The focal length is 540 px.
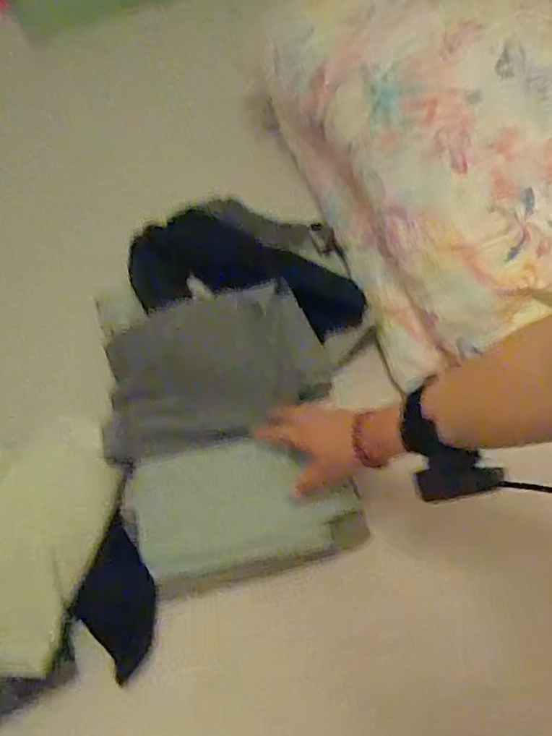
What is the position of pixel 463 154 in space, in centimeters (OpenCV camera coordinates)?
(21.1, -24.0, 61.1)

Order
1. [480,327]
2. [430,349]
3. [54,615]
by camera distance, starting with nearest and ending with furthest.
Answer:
[54,615] < [480,327] < [430,349]

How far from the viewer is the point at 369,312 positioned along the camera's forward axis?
70.3 centimetres

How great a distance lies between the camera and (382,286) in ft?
2.263

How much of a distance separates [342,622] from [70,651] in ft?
0.903

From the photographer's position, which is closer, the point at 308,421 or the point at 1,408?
the point at 308,421

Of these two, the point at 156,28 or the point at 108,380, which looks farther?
the point at 156,28

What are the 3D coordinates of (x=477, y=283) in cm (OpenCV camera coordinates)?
(21.7, -9.1, 58.5)

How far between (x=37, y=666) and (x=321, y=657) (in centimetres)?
27.7

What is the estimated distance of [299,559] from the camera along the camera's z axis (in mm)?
582

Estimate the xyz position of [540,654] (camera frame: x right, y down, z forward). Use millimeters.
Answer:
(263, 284, 539)

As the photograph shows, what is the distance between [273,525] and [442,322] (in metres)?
0.295

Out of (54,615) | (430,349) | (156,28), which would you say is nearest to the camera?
(54,615)

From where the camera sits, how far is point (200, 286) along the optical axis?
2.435 feet

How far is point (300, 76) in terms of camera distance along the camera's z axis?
957 millimetres

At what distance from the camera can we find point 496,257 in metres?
0.576

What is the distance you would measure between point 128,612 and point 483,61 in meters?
0.735

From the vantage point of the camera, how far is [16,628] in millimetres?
508

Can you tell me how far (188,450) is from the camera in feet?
2.071

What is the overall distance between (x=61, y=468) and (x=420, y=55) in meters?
0.648

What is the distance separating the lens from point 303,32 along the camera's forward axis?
2.821ft

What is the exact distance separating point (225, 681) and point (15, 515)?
0.282 metres

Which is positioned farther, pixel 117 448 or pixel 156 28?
pixel 156 28
